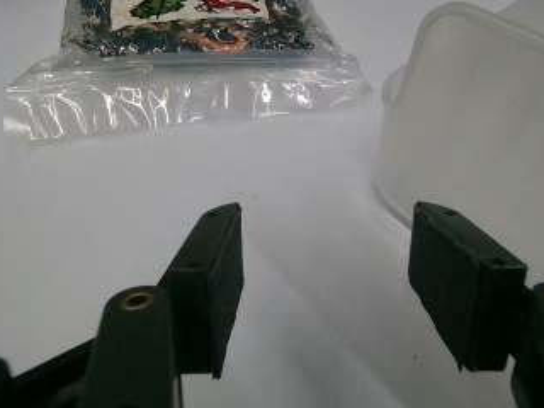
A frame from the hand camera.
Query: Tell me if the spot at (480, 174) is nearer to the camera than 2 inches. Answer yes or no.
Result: no
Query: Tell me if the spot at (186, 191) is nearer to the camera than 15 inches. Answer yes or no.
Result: yes
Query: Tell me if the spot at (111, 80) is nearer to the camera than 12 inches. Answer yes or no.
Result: yes
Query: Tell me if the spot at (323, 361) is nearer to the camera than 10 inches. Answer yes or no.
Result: yes
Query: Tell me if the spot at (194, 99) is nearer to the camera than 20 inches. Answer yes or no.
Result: yes
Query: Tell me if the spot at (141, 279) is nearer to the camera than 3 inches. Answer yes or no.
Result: no
